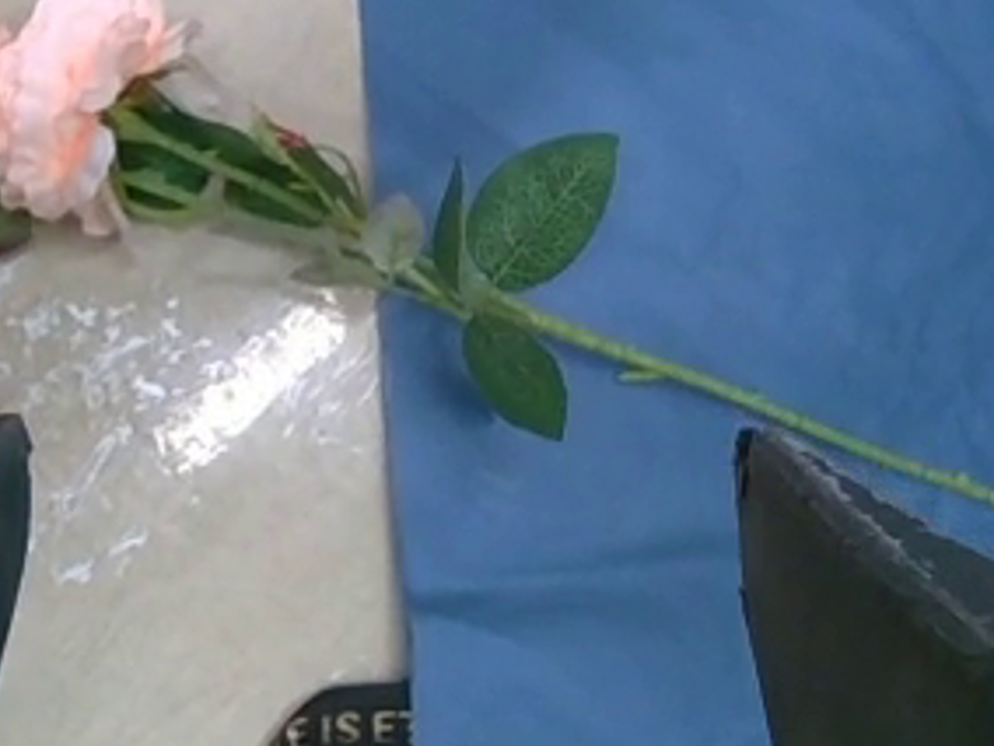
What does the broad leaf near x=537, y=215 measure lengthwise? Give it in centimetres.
5.0 cm
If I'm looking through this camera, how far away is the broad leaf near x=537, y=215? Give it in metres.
0.375 m
